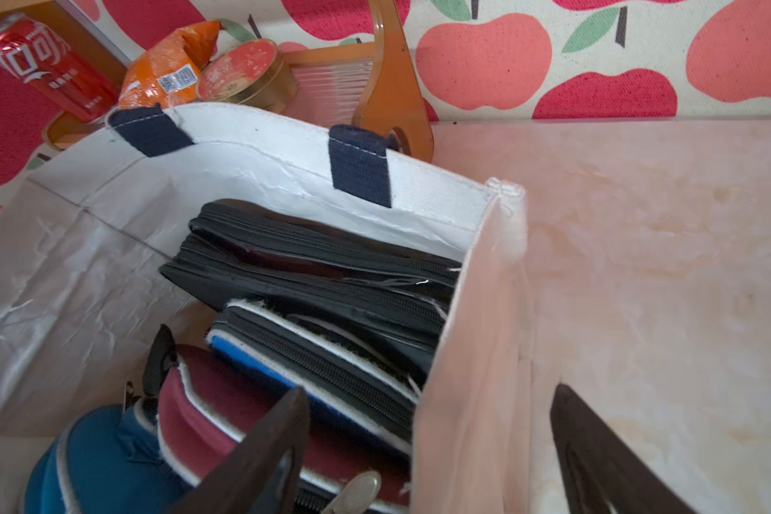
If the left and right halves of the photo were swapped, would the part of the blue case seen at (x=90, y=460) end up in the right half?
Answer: Yes.
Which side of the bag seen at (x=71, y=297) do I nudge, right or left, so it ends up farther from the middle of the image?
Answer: Right.
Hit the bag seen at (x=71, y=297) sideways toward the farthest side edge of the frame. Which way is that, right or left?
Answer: Right.
